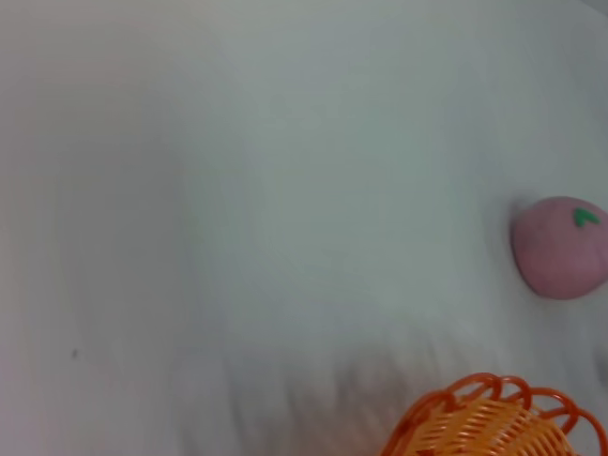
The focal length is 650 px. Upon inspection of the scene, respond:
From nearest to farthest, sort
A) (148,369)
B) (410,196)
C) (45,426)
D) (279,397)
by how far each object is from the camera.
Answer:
(45,426), (148,369), (279,397), (410,196)

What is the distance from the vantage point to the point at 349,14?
13.89 inches

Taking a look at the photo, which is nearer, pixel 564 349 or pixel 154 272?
pixel 154 272

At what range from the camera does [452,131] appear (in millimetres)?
390

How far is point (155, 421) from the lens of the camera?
197 millimetres

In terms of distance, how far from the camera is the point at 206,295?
0.738ft

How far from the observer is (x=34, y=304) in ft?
0.603

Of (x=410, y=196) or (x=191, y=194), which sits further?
(x=410, y=196)

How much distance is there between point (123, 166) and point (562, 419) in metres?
0.261

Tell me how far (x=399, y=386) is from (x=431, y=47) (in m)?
0.224

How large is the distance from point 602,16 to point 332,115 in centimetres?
52.9

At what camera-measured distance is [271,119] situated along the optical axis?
28.0cm

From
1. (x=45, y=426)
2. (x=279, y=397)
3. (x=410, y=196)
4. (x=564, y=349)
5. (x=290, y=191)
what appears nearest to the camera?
(x=45, y=426)

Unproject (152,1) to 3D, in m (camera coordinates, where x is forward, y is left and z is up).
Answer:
(0.255, 0.059, 0.088)

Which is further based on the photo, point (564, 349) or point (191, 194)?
point (564, 349)

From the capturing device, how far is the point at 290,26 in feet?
1.024

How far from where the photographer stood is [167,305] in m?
0.213

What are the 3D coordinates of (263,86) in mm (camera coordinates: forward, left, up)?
(284, 17, 62)

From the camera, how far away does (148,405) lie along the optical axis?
197mm

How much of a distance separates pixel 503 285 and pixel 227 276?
195mm

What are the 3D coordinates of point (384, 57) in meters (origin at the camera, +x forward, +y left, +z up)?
(0.363, -0.045, 0.095)

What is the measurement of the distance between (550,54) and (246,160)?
1.281 feet

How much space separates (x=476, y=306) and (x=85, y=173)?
217mm
